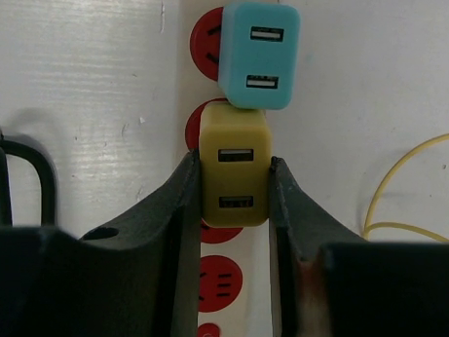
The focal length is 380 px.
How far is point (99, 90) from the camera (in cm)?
20.6
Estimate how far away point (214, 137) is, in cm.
13.1
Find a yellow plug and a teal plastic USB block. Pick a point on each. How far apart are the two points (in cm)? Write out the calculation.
Yellow plug: at (235, 135), depth: about 13.1 cm
Teal plastic USB block: at (259, 31), depth: about 13.7 cm
Gap in the image plane: about 3.8 cm
Depth gap = 13.7 - 13.1 = 0.6 cm
Distance = sqrt(gap in the image plane^2 + depth gap^2) = sqrt(3.8^2 + 0.6^2) = 3.8 cm
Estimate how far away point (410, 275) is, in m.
0.032
